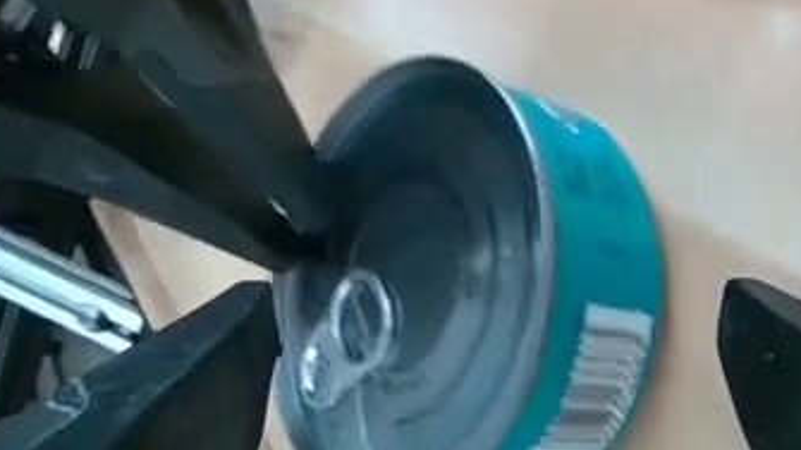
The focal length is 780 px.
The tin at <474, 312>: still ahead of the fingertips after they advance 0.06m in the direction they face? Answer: no
